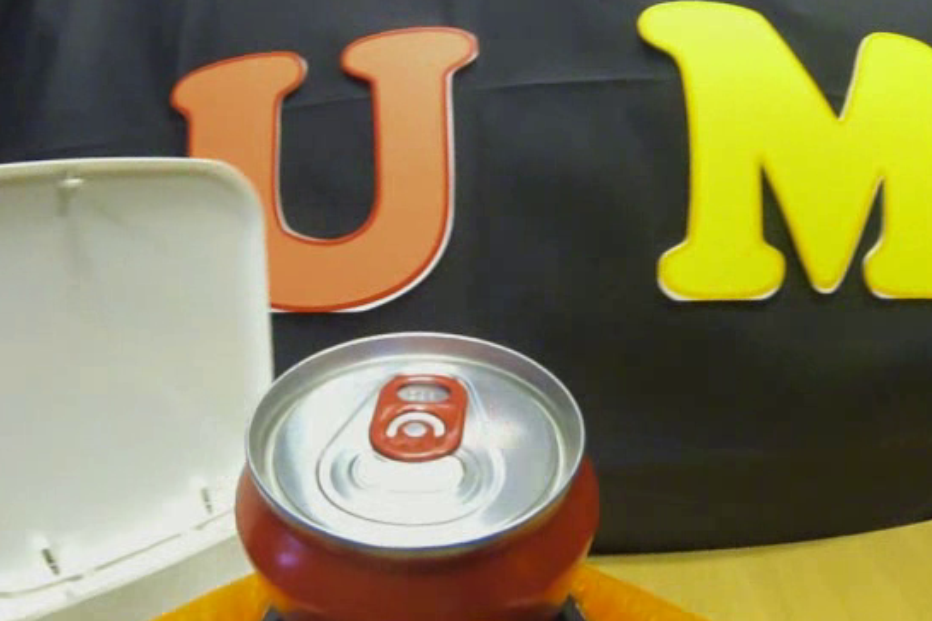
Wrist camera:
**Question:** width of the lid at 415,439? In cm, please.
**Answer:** 5.9 cm.

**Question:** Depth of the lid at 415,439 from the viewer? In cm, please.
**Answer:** 9.4 cm.

